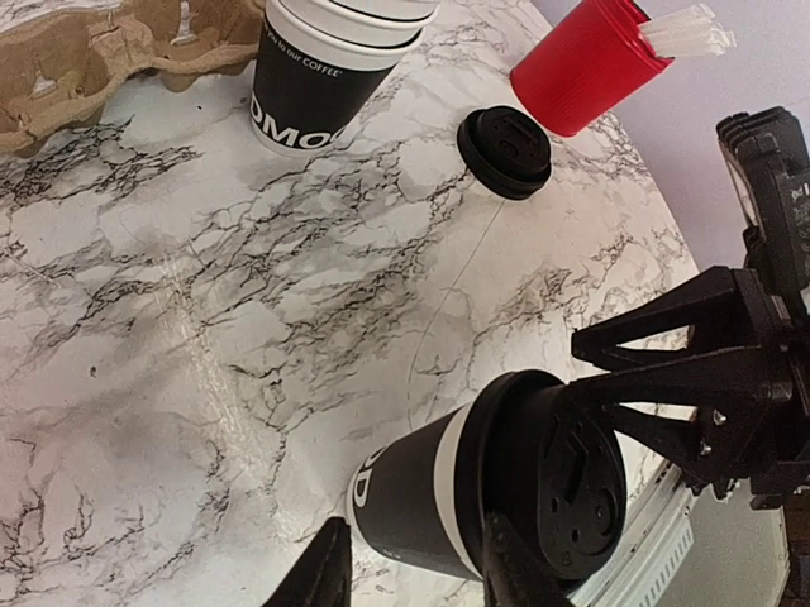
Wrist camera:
**Rotating the image by a half turn, which half holds the red cup, right or left?**
Left.

**To centre the red cup in the photo, should the red cup be slid left or right, as seen from the camera?**
Left.

